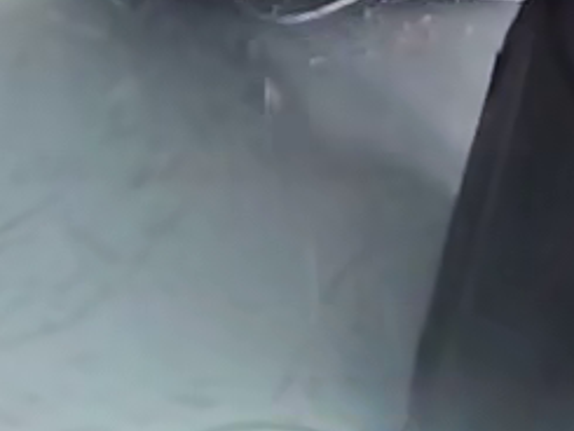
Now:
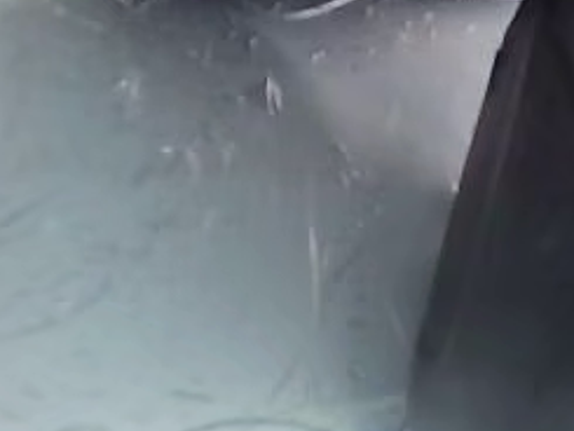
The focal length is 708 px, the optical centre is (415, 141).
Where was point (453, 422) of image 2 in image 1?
on the gripper
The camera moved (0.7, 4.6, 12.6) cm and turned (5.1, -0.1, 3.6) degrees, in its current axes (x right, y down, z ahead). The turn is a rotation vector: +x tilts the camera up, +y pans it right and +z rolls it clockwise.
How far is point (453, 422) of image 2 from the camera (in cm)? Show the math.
In image 1: it moves with the camera, so can't triangulate
Depth ~ 7.3 cm
